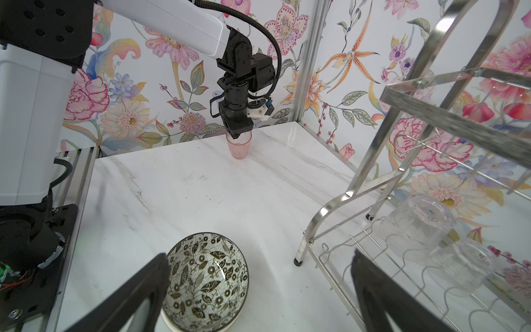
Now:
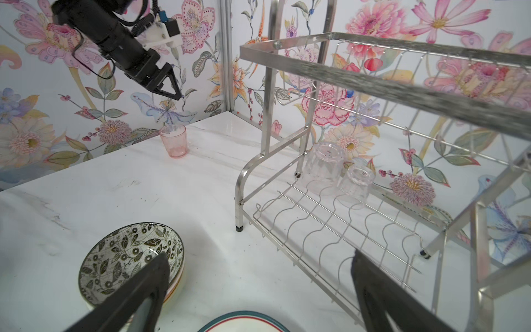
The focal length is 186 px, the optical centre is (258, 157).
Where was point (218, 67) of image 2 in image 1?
[296, 75]
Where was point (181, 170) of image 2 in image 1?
[245, 176]
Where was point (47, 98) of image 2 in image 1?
[151, 86]
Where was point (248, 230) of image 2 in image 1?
[308, 268]
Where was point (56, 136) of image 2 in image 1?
[149, 118]
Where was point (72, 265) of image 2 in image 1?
[145, 245]
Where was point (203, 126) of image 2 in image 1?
[268, 133]
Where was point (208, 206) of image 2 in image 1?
[267, 224]
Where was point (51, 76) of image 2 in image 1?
[157, 67]
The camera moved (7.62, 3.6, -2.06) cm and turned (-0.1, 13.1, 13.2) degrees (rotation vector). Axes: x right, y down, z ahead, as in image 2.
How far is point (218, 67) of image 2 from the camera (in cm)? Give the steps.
In image 1: (296, 75)
Lens distortion: small, but non-square pixels can throw off triangulation
Depth by eye ≈ 77.5 cm
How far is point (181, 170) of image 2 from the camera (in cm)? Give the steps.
In image 1: (245, 176)
Lens distortion: small
With the camera's turn undone = (245, 176) rotated by (0.1, -13.1, -13.2) degrees = (206, 184)
Disparity in x = 206 - 181 = 25 px
Pixels from centre = 206 - 258 = -52 px
Depth = (focal length * move right - pixels from centre * move ahead) / disparity = (186 * 7.62 - (-52) * (-2.06)) / 25 = (1417.32 - 107.12) / 25 = 1310.2 / 25 = 52.4 cm
